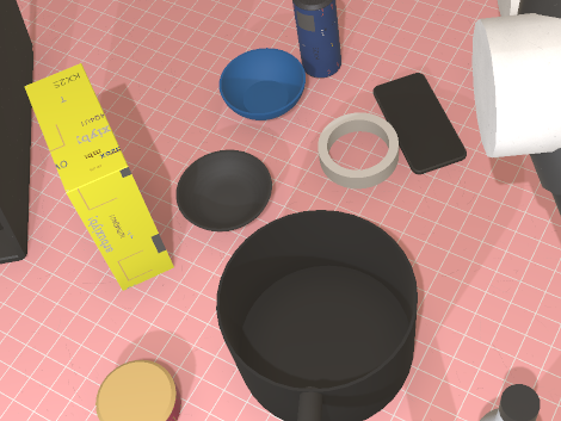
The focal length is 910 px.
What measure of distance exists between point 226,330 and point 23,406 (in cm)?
25.6

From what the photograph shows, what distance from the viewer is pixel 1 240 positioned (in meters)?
1.103

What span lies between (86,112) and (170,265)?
0.715ft

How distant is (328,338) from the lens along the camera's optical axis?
99.1 centimetres

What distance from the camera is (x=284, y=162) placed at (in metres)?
1.129

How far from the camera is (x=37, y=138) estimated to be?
3.928 ft

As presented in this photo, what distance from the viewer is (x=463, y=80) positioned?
116.4cm

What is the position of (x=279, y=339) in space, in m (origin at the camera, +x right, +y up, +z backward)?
(-0.001, -0.141, -0.998)

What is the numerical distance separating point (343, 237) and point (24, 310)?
383 millimetres

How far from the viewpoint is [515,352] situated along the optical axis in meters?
0.961

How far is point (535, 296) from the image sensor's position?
992 millimetres

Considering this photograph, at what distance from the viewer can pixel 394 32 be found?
1.222m

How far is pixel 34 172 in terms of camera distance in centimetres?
116.8

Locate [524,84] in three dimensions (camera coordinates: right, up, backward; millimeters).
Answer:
(153, 79, -562)

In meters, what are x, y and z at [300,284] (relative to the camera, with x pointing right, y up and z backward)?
(0.022, -0.084, -1.031)
